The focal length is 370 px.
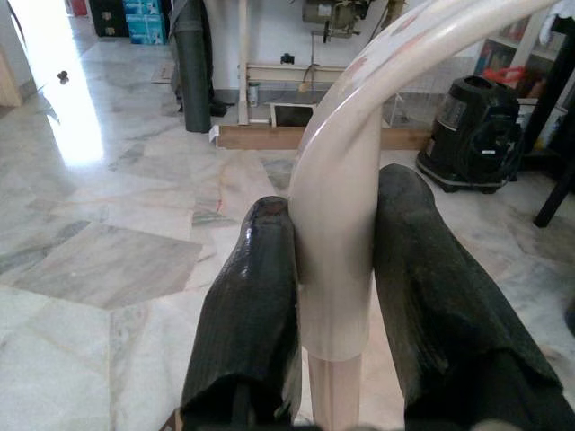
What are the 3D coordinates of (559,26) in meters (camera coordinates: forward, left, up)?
(1.301, -0.965, 0.650)

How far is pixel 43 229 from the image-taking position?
1.146 meters

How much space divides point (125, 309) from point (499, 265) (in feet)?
3.715

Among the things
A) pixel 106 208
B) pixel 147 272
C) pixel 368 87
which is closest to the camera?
pixel 368 87

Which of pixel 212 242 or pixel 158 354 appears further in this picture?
pixel 212 242

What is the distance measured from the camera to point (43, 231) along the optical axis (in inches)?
44.82

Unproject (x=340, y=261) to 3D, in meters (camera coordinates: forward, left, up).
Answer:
(0.086, -0.012, -0.013)

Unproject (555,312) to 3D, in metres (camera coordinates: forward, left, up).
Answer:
(1.011, -0.748, -0.292)

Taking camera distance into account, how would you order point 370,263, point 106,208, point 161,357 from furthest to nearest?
point 106,208 > point 161,357 > point 370,263

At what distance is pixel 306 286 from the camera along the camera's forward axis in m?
0.095

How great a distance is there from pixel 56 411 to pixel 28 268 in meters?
0.458

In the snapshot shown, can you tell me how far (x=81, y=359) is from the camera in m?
0.816

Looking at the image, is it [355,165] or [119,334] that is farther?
[119,334]

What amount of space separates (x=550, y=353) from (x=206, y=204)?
1.100 metres

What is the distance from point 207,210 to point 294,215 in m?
1.234

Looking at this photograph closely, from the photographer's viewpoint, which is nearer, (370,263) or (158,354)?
(370,263)

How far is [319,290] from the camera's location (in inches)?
3.67

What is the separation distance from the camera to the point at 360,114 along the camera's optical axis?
0.066 m

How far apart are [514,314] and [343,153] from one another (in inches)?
1.72

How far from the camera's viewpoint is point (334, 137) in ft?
0.229

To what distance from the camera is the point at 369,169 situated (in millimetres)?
76

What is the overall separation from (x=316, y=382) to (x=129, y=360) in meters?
0.841

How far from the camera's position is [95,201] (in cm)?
128.3
